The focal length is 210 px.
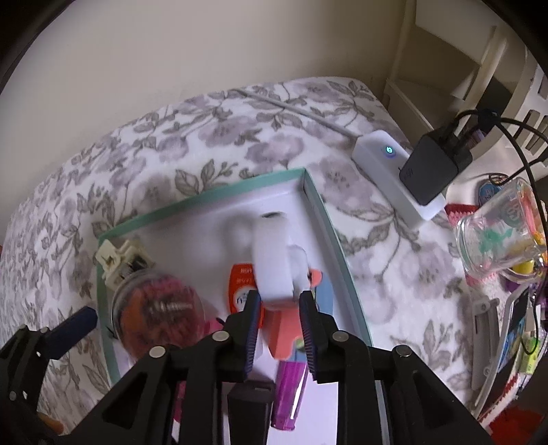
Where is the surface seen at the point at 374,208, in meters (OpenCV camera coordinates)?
(0.098, -0.033, 0.197)

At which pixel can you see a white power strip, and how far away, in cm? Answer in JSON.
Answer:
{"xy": [387, 164], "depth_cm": 18.4}

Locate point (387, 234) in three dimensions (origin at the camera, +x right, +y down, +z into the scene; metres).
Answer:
(0.107, -0.006, 0.187)

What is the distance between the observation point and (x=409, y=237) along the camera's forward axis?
18.5 centimetres

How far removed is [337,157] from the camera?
0.22 metres

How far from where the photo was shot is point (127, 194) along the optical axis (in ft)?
0.72

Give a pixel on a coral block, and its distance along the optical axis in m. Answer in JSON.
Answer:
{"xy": [281, 329], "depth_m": 0.135}

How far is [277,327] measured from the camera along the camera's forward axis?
13.6 cm

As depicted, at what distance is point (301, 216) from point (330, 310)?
0.09 m

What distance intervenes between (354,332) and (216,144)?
254 mm

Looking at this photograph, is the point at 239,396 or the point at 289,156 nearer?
the point at 239,396

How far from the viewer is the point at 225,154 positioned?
0.754ft

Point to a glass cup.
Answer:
(500, 233)

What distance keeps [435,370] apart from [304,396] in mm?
135

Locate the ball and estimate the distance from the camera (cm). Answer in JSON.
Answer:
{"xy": [158, 315], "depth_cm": 11.3}

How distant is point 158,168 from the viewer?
0.758 feet

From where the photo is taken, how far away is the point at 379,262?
7.02 inches

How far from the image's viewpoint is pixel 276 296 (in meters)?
0.12

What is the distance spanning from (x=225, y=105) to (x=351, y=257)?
0.28 m

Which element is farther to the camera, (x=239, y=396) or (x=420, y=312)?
(x=420, y=312)

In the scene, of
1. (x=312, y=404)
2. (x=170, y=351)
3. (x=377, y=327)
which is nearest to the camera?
(x=170, y=351)
